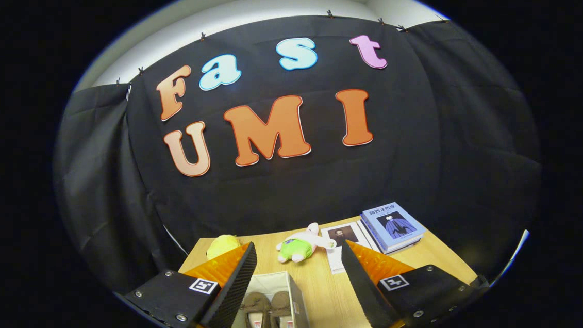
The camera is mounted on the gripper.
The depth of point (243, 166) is 79.9 cm.
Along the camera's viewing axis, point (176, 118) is 75.0 cm out.
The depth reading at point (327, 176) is 80.5 cm.
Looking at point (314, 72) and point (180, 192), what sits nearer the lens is point (314, 72).
